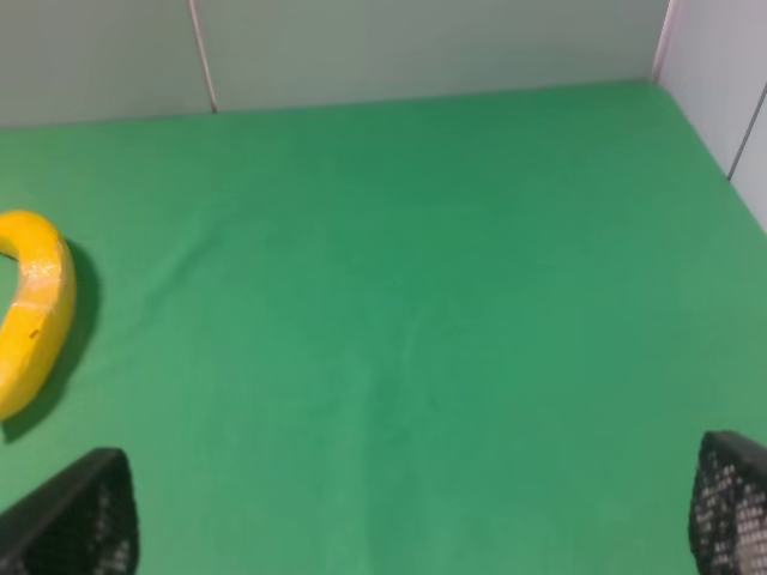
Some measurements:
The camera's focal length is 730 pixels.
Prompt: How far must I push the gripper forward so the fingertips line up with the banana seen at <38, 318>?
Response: about 12 inches

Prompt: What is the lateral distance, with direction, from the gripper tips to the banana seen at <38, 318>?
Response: 8 inches to the left

